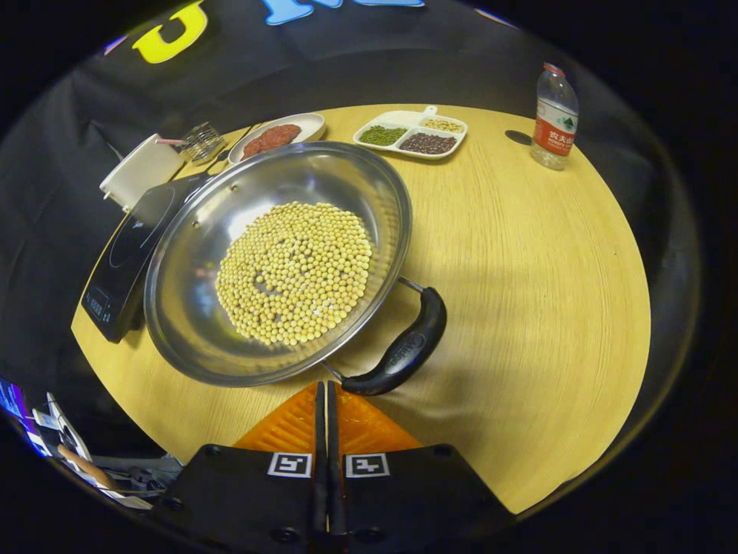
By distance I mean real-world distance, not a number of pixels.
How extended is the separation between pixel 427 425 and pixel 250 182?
0.334 m

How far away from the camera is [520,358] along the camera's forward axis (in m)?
0.162

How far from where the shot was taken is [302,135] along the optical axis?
39.1 centimetres

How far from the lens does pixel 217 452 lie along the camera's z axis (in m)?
0.051

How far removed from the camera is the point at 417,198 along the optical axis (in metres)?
0.261

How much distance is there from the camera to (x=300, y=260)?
0.229 meters

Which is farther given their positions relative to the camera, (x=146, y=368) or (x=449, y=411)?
(x=146, y=368)

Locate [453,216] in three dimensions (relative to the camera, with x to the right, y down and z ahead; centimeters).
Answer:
(8.9, -7.0, 24.0)

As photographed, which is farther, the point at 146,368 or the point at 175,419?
the point at 146,368

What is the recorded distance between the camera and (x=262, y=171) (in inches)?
9.76

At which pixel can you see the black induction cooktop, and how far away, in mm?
[129, 247], 266 mm

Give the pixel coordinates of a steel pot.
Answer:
(178, 308)

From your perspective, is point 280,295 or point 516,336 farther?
point 280,295

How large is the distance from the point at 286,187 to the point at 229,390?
0.260 m

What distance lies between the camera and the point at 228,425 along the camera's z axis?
0.169 metres

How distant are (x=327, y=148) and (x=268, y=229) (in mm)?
121

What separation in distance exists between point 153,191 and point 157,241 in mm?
235

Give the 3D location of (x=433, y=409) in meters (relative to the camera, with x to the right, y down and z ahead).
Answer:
(0.054, 0.112, 0.158)

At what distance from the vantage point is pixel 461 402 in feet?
0.512
